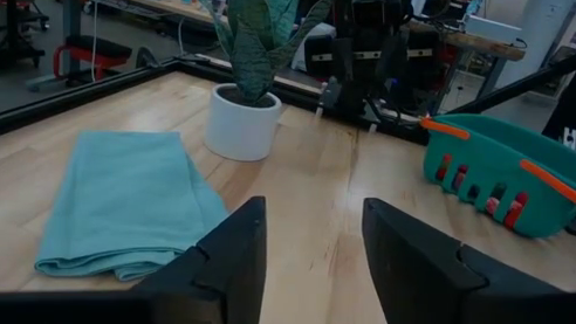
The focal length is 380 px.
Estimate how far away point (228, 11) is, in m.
0.428
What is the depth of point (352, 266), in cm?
36.0
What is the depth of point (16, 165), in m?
0.376
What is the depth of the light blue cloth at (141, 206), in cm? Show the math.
Real span ≈ 14.9 cm
Opposite edges: (54, 205), (223, 207)
Apparent span = sqrt((223 - 54)^2 + (207 - 205)^2) = 169 px
Distance from the camera = focal length * real span / apparent span = 380 * 14.9 / 169 = 33.5 cm
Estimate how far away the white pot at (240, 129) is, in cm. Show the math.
Real span ≈ 8.7 cm
Opposite edges: (209, 115), (274, 132)
Apparent span = sqrt((274 - 209)^2 + (132 - 115)^2) = 67 px
Distance from the camera = focal length * real span / apparent span = 380 * 8.7 / 67 = 49.3 cm
